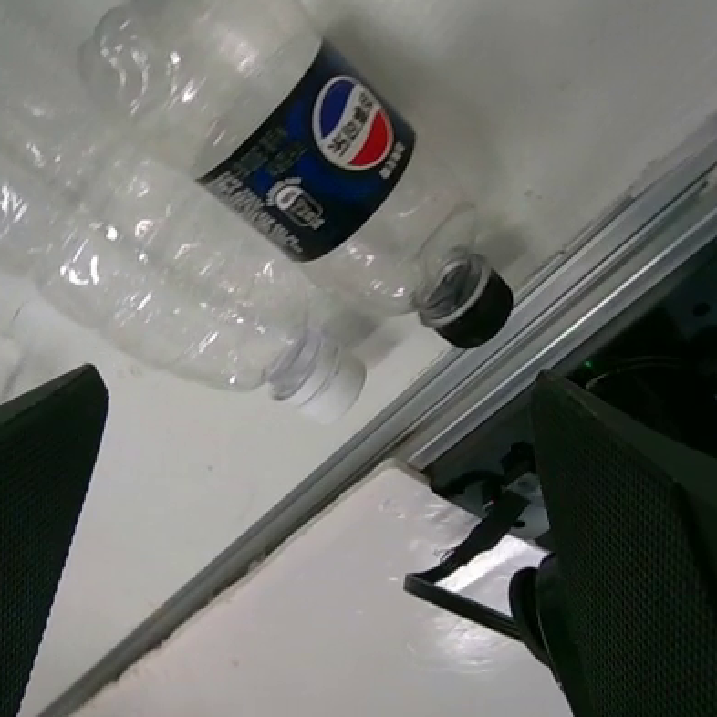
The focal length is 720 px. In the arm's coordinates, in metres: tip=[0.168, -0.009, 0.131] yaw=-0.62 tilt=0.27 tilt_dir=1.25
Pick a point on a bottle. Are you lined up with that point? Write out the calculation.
Bottle: pixel (311, 179)
Going straight down, the gripper lands at: (343, 219)
Gap right in the picture ≈ -0.009 m
Gap up in the picture ≈ 0.012 m
Picture right, in the arm's axes = (cos(yaw), sin(yaw)) = (cos(-0.62), sin(-0.62)) = (0.814, -0.581)
Picture up, in the arm's axes = (-sin(yaw), cos(yaw)) = (0.581, 0.814)
Move = gap right × picture right + gap up × picture up = -0.009 × (0.814, -0.581) + 0.012 × (0.581, 0.814) = (0.000, 0.015) m
Target = tip + move = (0.168, -0.009) + (0.000, 0.015) = (0.168, 0.006) m
Length of the move = √(0.000² + 0.015²) = 0.015 m
Lined up (within 0.02 m)? 0.015 < 0.02, so yes
